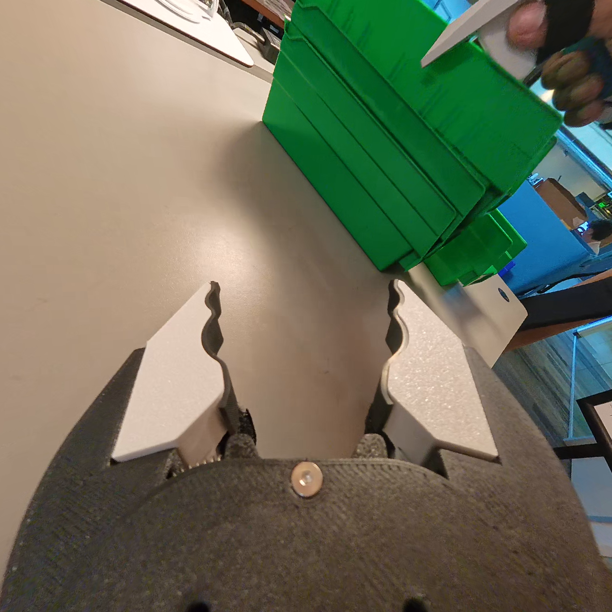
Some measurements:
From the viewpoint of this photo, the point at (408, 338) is 90 millimeters away.
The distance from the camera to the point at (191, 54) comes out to 340 millimeters.
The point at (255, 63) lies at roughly 460 millimeters from the camera.
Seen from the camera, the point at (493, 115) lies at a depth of 195 millimeters.
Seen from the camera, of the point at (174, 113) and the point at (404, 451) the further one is the point at (174, 113).
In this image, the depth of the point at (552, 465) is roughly 56 millimeters.
